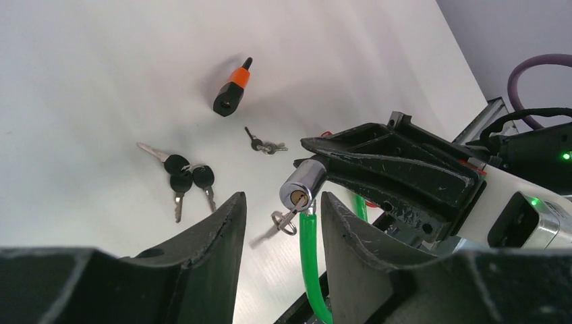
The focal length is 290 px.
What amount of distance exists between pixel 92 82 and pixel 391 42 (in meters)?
0.469

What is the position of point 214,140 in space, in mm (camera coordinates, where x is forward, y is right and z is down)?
(326, -82, -25)

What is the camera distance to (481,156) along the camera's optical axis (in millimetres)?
259

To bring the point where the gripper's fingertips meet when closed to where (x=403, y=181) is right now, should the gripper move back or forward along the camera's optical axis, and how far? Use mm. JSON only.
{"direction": "forward", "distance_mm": 65}

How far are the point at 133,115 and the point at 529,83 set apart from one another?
0.771 m

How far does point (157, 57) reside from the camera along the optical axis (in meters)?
0.312

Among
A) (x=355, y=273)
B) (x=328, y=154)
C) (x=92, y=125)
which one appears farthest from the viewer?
(x=92, y=125)

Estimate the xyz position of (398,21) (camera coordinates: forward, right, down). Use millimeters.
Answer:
(544, 210, -267)

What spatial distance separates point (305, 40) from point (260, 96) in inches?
4.95

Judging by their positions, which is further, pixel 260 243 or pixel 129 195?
pixel 260 243

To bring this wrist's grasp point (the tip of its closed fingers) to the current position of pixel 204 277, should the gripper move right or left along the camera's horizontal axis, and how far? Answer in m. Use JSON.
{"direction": "left", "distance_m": 0.017}

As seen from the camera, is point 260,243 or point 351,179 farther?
point 260,243

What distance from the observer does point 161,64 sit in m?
0.313

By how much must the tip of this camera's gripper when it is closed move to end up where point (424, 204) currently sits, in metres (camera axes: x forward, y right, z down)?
(0.064, 0.104, 0.014)

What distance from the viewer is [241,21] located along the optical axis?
14.65 inches

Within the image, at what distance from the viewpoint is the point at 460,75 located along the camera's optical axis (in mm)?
618

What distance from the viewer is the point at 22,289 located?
0.103 ft

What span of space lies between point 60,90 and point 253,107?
0.630 feet

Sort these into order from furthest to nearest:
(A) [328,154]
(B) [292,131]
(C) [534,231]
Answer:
(B) [292,131]
(A) [328,154]
(C) [534,231]

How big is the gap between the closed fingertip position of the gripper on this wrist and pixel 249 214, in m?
0.189

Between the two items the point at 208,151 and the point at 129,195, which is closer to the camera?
the point at 129,195

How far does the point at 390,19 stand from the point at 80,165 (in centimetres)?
53.7

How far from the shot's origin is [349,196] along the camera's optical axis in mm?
402

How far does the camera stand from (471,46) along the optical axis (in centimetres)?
66.4

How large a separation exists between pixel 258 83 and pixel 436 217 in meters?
0.258

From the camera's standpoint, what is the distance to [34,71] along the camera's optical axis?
0.840ft

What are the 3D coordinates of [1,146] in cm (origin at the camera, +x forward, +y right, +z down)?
(23.6, -23.5, -1.4)
